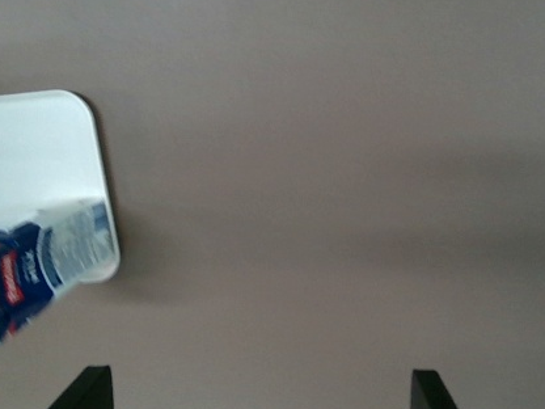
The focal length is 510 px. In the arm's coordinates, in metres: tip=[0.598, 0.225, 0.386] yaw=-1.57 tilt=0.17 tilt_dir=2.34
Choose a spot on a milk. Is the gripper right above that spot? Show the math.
Milk: pixel (11, 274)
Where the gripper would land: (331, 168)
Offset right in the picture ≈ -0.257 m
Offset up in the picture ≈ -0.062 m
Picture right, in the arm's axes = (cos(yaw), sin(yaw)) = (cos(-1.57), sin(-1.57)) = (0.001, -1.000)
Picture up, in the arm's axes = (-sin(yaw), cos(yaw)) = (1.000, 0.001)
Move = offset right × picture right + offset up × picture up = -0.257 × (0.001, -1.000) + (-0.062) × (1.000, 0.001) = (-0.062, 0.257) m
New position = tip + move = (0.598, 0.225) + (-0.062, 0.257) = (0.536, 0.482) m
Distance to move = √((-0.062)² + 0.257²) = 0.264 m
Lined up (within 0.02 m)? 0.264 ≥ 0.02, so no
